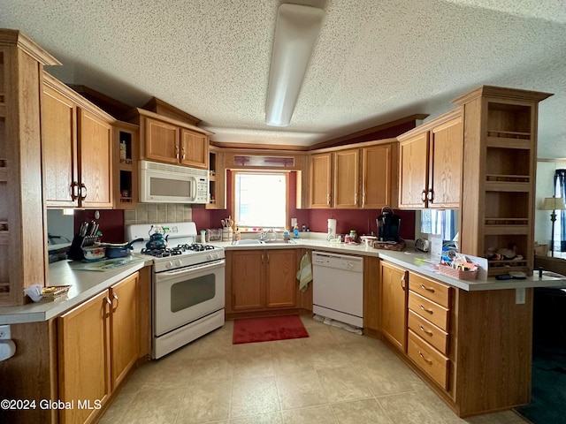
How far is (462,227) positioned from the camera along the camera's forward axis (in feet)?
5.82

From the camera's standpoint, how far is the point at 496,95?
1.62 metres

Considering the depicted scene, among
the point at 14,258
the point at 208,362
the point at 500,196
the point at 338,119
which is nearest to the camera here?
the point at 14,258

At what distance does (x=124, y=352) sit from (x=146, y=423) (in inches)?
20.7

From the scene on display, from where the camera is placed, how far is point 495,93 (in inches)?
63.2

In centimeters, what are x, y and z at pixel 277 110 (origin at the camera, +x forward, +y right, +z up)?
(235, -6, 99)

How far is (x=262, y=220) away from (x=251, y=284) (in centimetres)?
108

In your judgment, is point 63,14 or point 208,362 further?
point 208,362

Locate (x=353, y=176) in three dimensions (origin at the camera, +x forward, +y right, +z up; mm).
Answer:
(3076, 903, 460)

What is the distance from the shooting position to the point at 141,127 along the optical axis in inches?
90.4

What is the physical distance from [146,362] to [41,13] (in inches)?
101

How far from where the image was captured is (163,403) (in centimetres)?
169

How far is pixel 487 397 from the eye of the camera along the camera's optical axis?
162cm

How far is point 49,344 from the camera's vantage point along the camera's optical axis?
44.8 inches

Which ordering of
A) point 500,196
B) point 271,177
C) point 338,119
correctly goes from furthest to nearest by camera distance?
point 271,177 → point 338,119 → point 500,196

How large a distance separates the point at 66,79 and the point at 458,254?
337 centimetres

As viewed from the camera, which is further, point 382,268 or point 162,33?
point 382,268

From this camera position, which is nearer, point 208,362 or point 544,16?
point 544,16

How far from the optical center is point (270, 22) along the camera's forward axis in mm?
1345

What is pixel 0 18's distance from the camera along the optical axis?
135 centimetres

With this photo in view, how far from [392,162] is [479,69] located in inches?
44.9

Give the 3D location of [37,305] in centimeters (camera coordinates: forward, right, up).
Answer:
(114, -117, -44)

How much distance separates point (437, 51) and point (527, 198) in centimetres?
120
